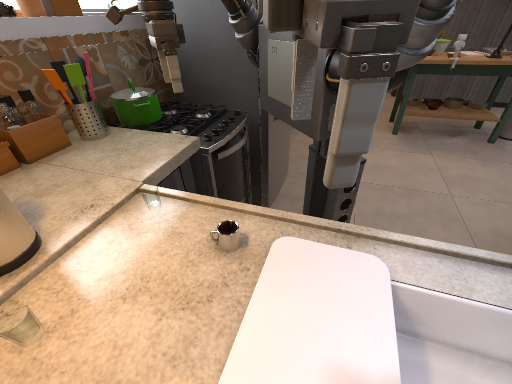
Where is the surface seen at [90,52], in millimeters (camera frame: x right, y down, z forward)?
(-783, -660, 1157)

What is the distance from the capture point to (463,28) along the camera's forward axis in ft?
11.65

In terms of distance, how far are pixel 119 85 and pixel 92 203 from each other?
37.12 inches

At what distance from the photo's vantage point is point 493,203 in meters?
2.07

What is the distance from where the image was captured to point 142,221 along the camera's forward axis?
63.7 cm

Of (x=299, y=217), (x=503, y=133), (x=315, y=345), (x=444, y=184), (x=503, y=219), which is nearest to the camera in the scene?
(x=315, y=345)

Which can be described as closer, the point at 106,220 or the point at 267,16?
the point at 267,16

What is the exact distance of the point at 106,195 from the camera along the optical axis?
706mm

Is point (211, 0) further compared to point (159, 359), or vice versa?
point (211, 0)

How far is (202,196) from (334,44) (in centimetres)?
60.6

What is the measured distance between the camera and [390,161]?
2.70 metres

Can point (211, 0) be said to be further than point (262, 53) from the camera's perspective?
Yes

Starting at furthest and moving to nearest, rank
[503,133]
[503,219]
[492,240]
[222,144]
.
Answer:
[503,133] → [503,219] → [492,240] → [222,144]

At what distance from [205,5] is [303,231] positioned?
53.39 inches

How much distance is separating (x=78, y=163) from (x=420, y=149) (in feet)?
10.86

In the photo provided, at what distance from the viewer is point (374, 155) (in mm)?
2821

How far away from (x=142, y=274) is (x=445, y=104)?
4052 mm

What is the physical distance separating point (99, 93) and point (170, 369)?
4.364 feet

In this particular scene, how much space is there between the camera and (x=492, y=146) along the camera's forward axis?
289.8cm

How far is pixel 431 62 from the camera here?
266.1 cm

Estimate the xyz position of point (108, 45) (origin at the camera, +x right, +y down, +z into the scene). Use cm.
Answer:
(-74.5, -74.0, 123.5)

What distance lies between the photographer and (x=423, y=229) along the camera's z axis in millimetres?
1853

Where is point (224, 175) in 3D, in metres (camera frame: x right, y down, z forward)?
(-0.165, -0.086, 1.277)
